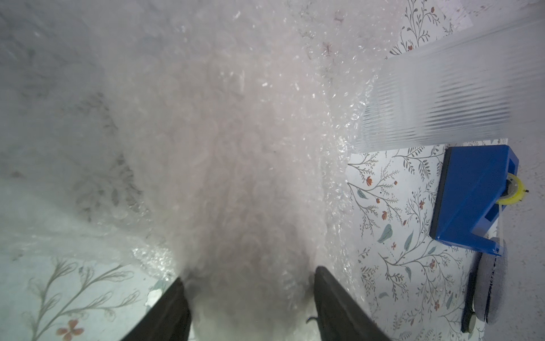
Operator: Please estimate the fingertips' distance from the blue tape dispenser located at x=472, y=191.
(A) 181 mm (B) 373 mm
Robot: (B)
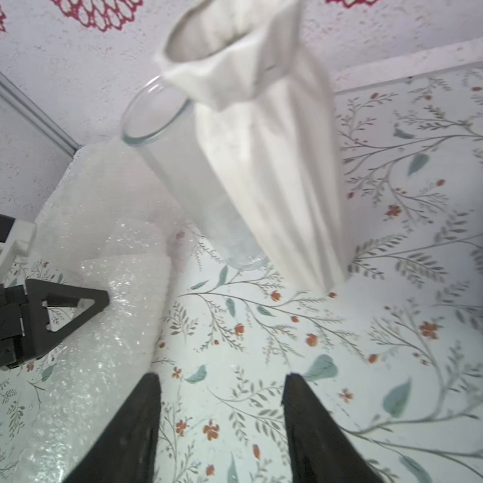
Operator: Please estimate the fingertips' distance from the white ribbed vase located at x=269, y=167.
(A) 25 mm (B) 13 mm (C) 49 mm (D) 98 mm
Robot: (D)
